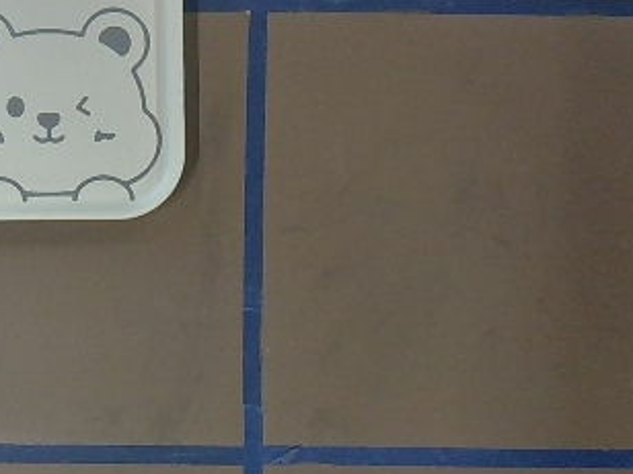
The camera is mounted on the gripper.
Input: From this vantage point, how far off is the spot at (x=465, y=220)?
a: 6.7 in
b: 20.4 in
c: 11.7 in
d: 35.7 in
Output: b
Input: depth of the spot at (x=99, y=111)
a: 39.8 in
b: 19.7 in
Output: b
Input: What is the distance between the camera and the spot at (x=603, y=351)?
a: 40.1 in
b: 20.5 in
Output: b
